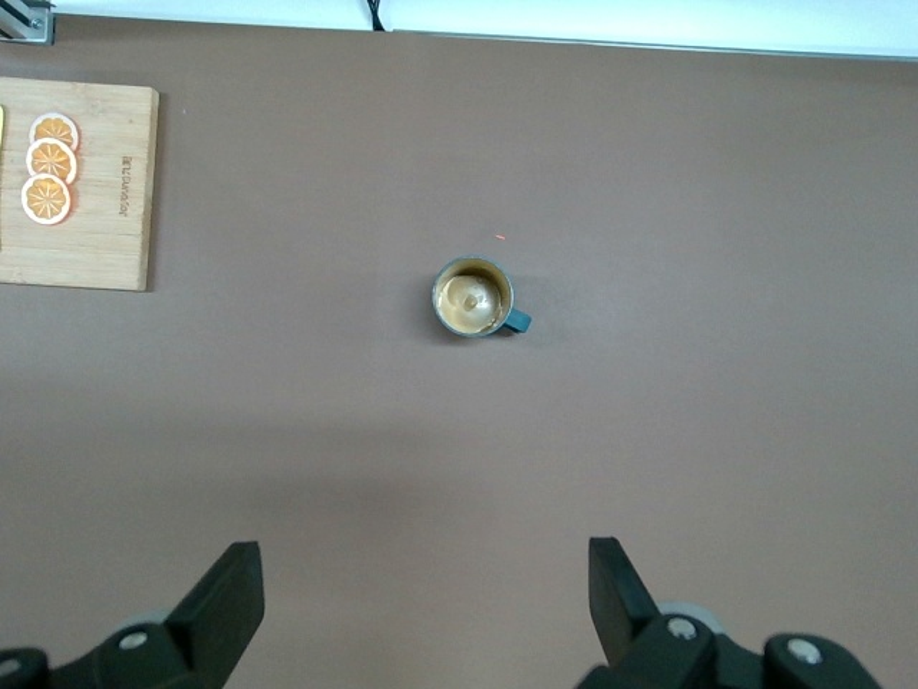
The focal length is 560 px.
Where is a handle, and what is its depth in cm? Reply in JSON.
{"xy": [518, 322], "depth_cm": 63.2}
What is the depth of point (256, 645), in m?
0.664
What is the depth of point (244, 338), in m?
0.661
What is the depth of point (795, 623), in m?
0.660
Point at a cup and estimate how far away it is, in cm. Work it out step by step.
Position in the image: (474, 290)
Endpoints: (475, 256), (483, 334)
Span in pixels = sqrt((483 - 475)^2 + (334 - 256)^2) = 78 px
True span ≈ 9.3 cm
Depth = focal length * true span / span in pixels = 560 * 9.3 / 78 = 66.8 cm
